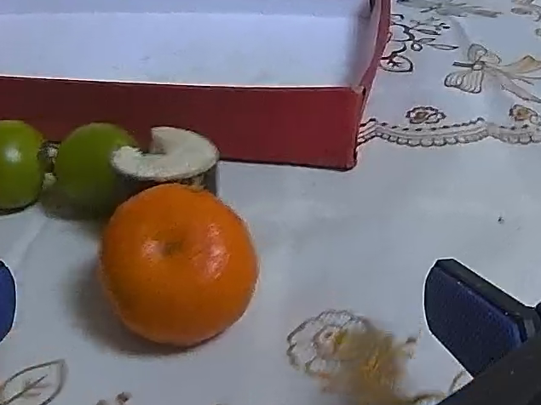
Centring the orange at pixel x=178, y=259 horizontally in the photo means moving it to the right.
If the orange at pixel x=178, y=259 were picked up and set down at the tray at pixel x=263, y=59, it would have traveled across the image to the right.
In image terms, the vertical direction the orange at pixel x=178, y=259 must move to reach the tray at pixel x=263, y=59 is up.
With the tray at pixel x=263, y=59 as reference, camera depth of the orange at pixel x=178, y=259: closer.
